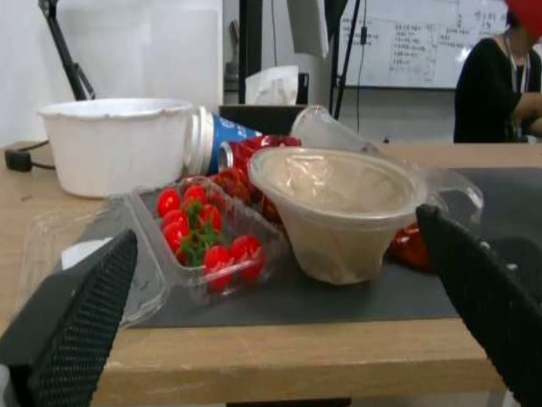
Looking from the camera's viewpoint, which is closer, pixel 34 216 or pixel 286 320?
pixel 286 320

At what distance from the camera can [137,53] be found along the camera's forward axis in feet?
2.45

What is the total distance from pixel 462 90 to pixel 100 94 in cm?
184.1

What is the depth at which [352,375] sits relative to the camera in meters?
0.21

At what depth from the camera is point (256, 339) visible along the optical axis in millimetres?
223

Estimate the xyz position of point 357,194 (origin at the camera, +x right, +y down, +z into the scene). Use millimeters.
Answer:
(87, -7, 349)

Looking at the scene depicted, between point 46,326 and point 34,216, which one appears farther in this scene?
point 34,216

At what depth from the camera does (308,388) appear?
0.687 feet

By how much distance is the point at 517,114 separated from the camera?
5.458ft

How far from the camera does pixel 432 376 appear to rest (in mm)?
216

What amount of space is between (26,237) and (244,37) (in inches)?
31.90

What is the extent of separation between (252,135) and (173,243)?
279 mm

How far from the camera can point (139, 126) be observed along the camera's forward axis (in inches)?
16.73

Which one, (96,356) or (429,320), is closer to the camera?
(96,356)

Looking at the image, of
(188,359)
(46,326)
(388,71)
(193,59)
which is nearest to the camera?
(46,326)

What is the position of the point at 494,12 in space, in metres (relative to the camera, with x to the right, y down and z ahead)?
(1.718, -1.102, 2.687)

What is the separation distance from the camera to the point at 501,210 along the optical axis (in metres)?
0.44

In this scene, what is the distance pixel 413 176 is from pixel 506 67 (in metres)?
1.86

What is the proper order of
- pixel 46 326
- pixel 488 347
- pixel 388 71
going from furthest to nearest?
pixel 388 71 → pixel 488 347 → pixel 46 326

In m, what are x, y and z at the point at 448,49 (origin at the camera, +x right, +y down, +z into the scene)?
(1.379, -0.896, 2.695)

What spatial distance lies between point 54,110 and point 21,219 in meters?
0.17

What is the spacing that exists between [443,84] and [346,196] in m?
2.82

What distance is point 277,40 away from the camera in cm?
257.5
